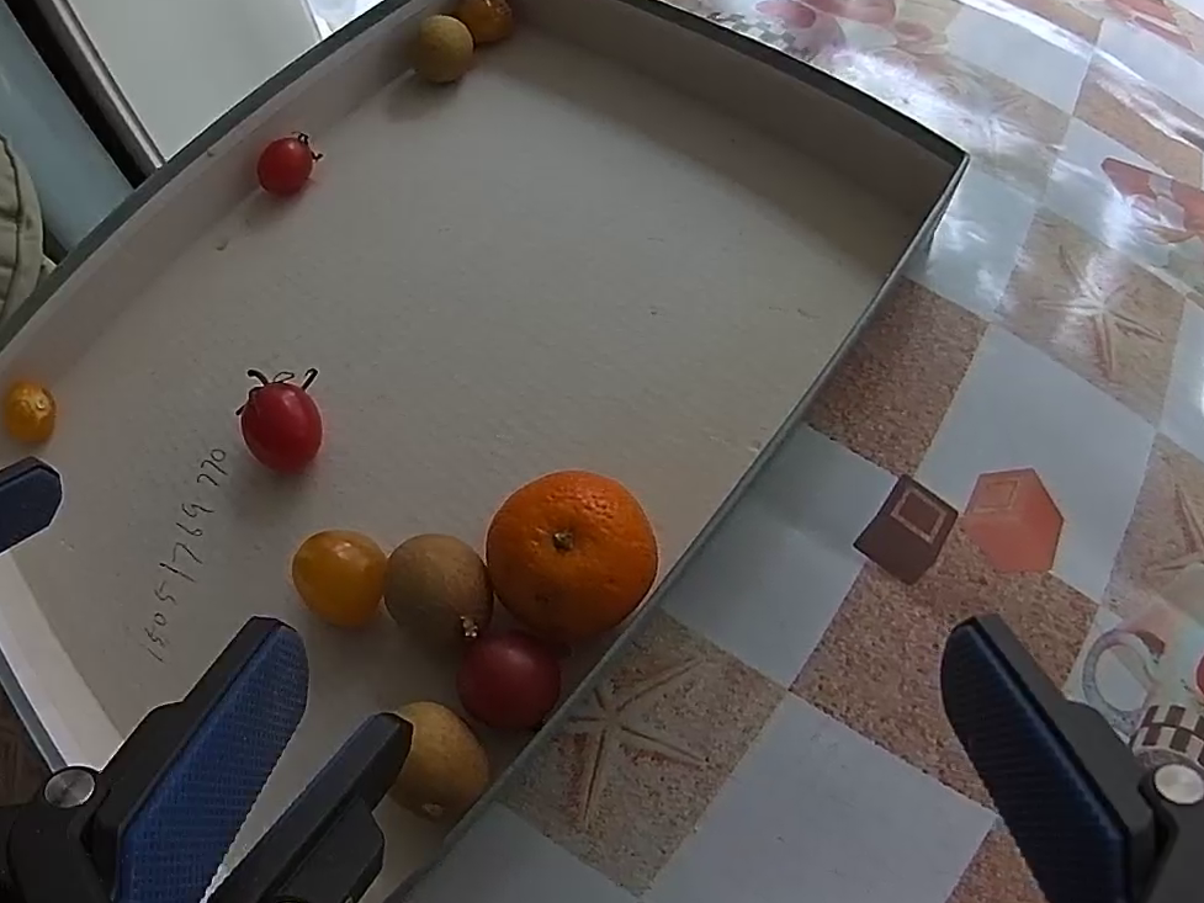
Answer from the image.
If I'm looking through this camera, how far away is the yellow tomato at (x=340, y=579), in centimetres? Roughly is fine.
16 centimetres.
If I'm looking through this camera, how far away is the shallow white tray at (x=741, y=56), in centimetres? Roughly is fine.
23 centimetres.
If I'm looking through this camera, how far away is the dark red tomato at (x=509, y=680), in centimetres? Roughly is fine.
15 centimetres.
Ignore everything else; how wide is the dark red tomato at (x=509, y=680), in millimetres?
22 millimetres.
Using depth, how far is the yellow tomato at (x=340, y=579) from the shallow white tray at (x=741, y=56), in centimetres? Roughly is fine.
20 centimetres.
